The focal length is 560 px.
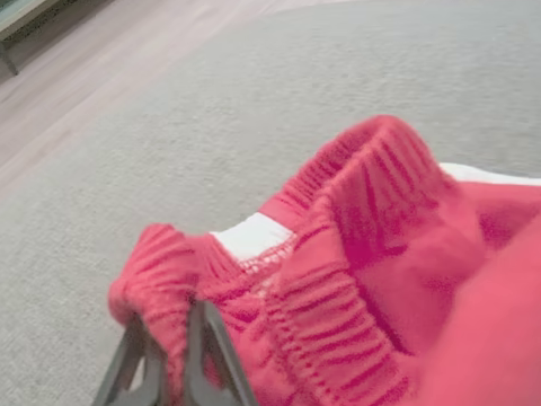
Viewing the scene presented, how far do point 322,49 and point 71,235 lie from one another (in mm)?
186

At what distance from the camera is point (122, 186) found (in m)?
0.305

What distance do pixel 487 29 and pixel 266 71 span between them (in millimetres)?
118

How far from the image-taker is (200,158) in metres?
0.295

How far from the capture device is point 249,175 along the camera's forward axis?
0.868 feet

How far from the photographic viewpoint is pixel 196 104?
355 mm

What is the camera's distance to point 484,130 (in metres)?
0.234

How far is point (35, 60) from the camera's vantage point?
75.12 inches

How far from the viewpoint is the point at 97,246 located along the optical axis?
0.868 feet

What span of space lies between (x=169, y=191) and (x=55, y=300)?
3.13 inches

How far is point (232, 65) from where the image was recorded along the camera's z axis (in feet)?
1.276

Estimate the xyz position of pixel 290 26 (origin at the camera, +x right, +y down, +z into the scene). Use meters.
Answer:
(0.012, -0.123, 0.418)

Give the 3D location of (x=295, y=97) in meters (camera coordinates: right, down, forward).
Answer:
(0.012, -0.055, 0.312)

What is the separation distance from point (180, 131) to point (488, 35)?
16.3 centimetres

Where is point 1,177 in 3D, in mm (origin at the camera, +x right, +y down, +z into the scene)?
(-654, -68, 1292)

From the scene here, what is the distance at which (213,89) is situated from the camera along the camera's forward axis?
0.366 meters
